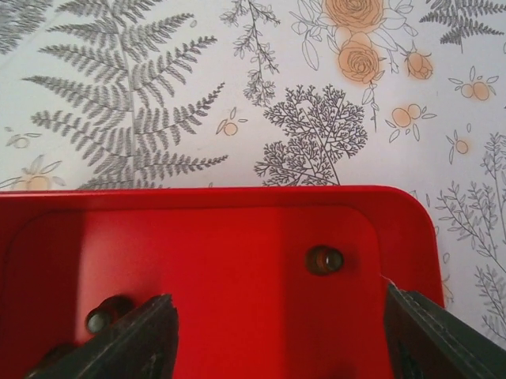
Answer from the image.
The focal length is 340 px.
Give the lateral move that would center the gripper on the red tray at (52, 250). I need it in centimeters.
11.3 centimeters to the left
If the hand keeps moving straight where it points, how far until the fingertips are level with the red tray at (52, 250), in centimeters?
5.8 centimeters
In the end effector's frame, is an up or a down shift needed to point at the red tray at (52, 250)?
down
